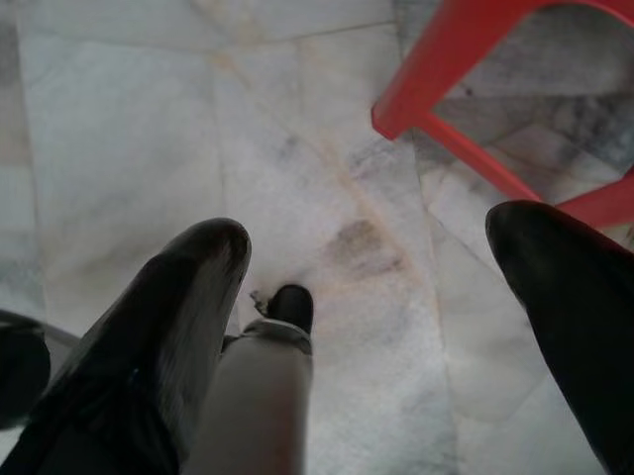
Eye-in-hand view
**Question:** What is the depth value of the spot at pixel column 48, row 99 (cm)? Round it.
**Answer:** 67

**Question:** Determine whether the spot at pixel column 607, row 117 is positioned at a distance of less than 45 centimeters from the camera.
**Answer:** no

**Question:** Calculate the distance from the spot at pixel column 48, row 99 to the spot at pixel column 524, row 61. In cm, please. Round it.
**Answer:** 80

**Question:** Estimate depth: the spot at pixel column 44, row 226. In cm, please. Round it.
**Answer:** 66

